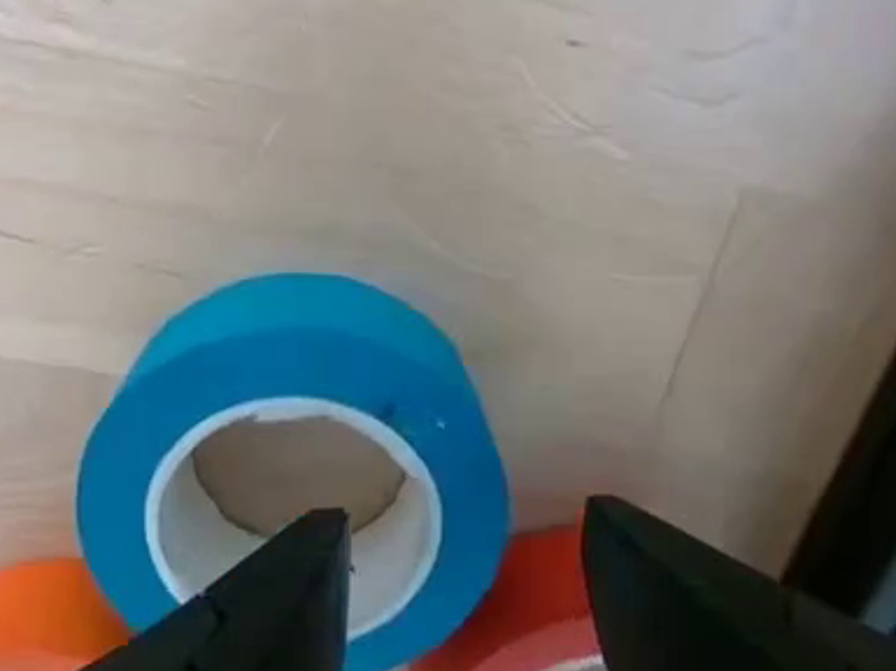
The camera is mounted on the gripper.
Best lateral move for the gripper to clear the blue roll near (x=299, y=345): right.
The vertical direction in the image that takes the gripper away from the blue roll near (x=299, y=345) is down.
